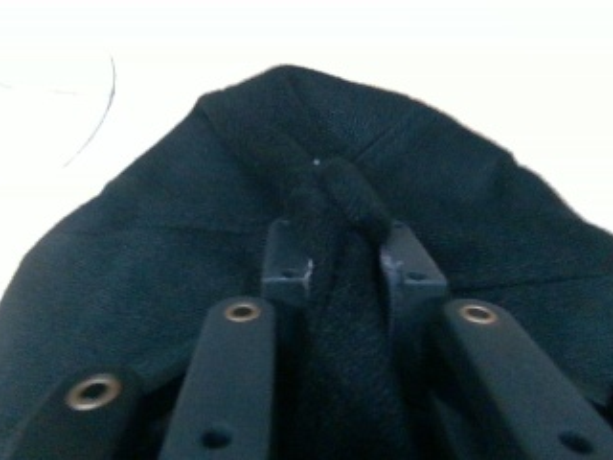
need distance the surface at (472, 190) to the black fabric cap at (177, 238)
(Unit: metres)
0.099 metres.
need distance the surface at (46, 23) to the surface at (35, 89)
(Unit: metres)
0.056 metres.
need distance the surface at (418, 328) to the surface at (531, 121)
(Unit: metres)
0.166 metres.
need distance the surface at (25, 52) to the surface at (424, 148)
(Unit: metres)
0.245 metres.
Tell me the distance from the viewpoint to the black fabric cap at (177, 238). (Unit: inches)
5.1 inches.
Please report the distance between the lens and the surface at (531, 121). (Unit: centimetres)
20.1 centimetres.
